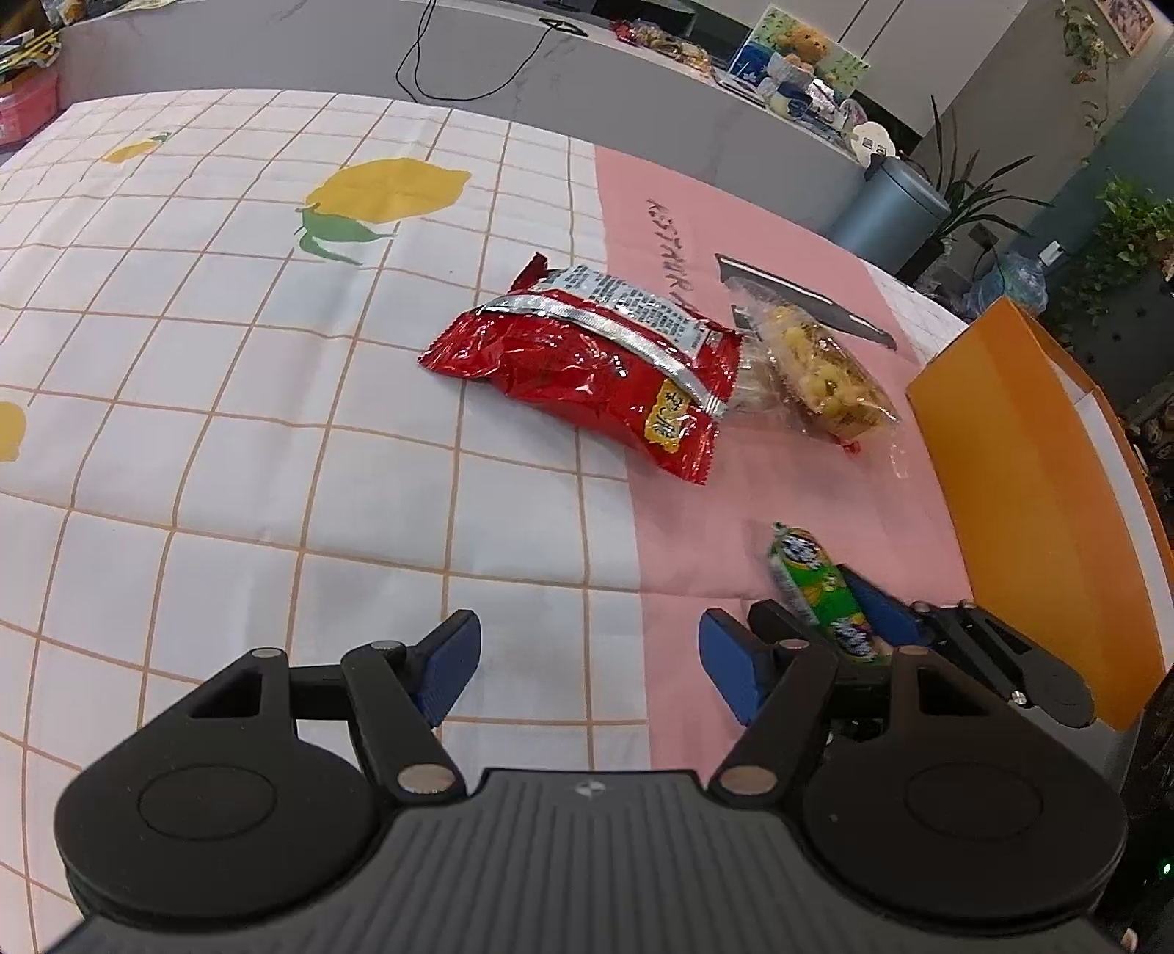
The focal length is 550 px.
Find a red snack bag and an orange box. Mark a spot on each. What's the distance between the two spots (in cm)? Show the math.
Red snack bag: at (613, 359), depth ≈ 22.1 cm
Orange box: at (1062, 538), depth ≈ 23.1 cm
Gap across the image ≈ 27.9 cm
Depth gap = 23.1 − 22.1 = 1.0 cm
Distance = √(gap across the image² + depth gap²) = √(27.9² + 1.0²) = 27.9 cm
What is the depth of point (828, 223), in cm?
147.3
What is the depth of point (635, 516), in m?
0.22
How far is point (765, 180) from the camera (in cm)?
135.9
